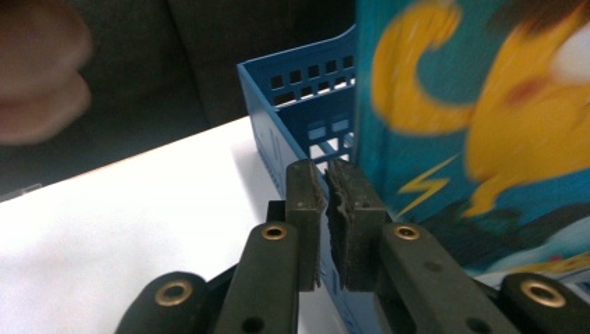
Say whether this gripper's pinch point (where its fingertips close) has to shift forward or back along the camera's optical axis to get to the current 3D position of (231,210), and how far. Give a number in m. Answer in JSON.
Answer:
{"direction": "forward", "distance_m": 0.124}

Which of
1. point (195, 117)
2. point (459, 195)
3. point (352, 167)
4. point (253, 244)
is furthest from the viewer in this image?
point (195, 117)

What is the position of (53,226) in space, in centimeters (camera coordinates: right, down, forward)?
(-19.9, 4.8, 24.8)

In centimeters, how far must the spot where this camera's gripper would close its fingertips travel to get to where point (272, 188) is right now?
13.9

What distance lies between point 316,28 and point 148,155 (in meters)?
0.981

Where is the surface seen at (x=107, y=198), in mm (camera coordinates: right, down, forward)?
(-164, 27, 265)

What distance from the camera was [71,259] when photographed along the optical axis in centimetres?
21.9

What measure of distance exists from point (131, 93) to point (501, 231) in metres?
1.046

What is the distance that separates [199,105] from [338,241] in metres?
1.087

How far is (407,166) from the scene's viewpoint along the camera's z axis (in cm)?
10.9

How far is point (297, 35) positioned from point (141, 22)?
513 millimetres

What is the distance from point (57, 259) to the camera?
0.221 m

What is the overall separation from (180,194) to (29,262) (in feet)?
0.378

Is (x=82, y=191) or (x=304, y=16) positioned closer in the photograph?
(x=82, y=191)

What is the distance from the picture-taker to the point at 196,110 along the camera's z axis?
1086mm

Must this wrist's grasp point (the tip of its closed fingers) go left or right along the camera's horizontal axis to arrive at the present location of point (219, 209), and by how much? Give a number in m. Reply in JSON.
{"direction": "left", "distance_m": 0.068}

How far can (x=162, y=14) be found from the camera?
34.94 inches

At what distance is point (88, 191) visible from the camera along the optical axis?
0.902 feet

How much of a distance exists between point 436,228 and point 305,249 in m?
0.060

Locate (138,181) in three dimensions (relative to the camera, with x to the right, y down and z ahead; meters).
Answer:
(-0.143, 0.013, 0.277)

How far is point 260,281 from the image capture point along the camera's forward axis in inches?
2.20

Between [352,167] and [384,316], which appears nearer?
[384,316]

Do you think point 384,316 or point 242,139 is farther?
point 242,139

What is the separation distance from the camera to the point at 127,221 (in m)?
0.240

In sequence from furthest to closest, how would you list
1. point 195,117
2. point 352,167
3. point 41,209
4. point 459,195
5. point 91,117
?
point 195,117, point 91,117, point 41,209, point 459,195, point 352,167

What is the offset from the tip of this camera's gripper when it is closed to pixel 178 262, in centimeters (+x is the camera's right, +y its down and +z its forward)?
(-8.8, 5.6, 9.3)

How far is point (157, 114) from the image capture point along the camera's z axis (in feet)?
3.351
